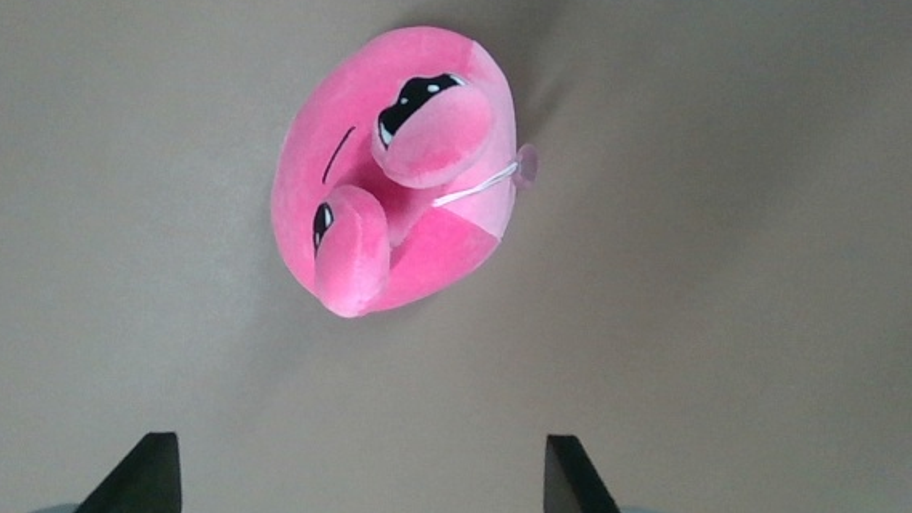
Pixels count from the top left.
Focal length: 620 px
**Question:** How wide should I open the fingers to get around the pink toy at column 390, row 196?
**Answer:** 17.5 cm

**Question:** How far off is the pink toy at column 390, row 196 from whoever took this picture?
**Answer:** 30.8 cm

